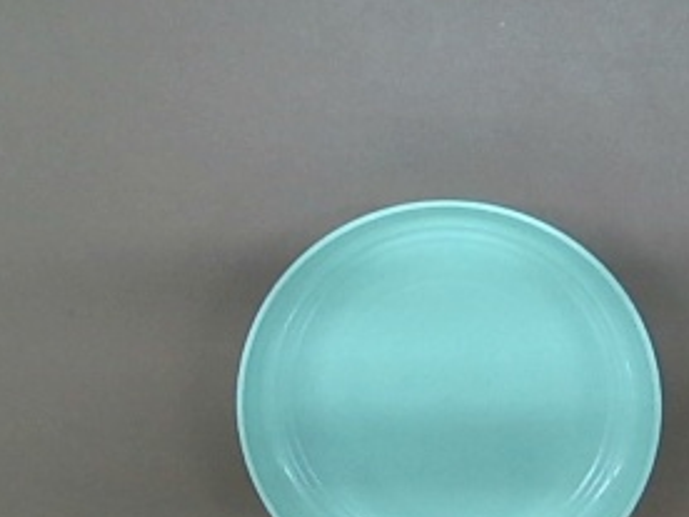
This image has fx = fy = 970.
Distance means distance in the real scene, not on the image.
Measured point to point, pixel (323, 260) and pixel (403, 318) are 49 millimetres apart.
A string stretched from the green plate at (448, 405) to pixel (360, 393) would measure 43 millimetres.
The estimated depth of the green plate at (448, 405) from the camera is 472 millimetres.
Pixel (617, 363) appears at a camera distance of 448 millimetres.
